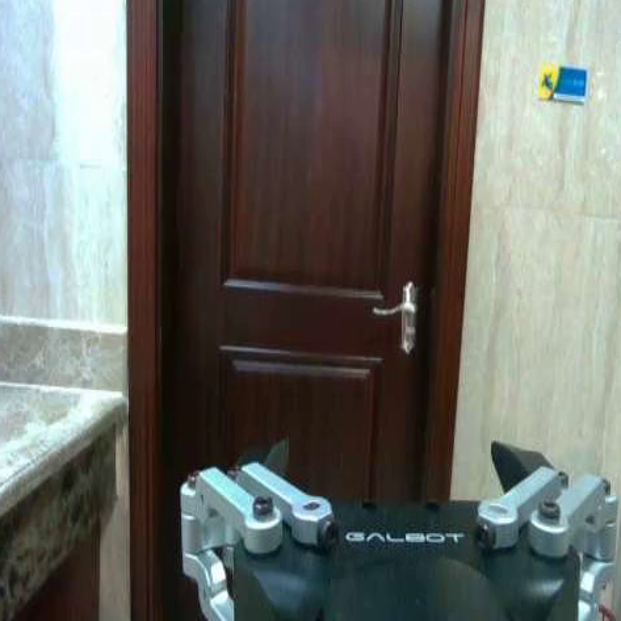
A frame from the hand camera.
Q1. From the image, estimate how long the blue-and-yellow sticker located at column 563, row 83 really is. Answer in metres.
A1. 0.119 metres

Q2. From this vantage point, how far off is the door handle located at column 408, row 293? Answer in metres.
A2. 1.157 metres

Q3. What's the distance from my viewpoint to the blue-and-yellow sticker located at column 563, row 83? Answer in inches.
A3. 41.8 inches

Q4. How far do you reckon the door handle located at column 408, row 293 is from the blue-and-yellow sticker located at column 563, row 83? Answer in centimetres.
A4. 55.3 centimetres

